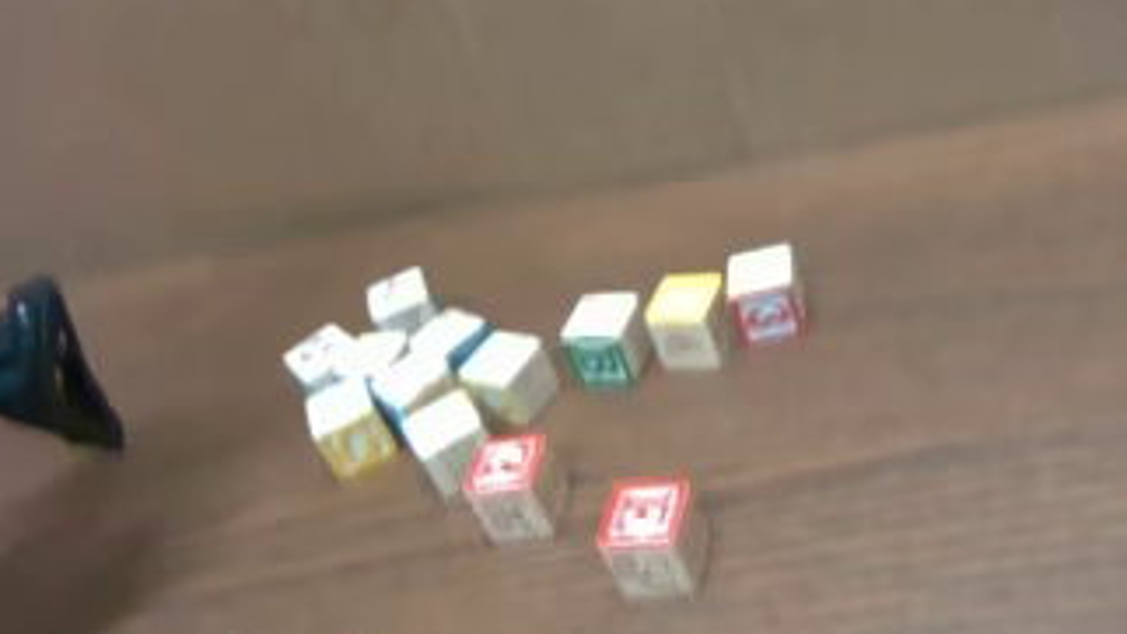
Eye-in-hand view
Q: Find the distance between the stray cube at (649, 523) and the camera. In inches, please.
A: Around 16.1 inches.
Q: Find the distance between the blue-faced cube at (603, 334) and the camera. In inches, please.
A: Around 20.2 inches.
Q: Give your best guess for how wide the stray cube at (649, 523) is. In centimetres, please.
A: About 3.9 centimetres, judging by the image.
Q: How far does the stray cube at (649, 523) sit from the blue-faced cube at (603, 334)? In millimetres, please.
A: Looks like 129 millimetres.
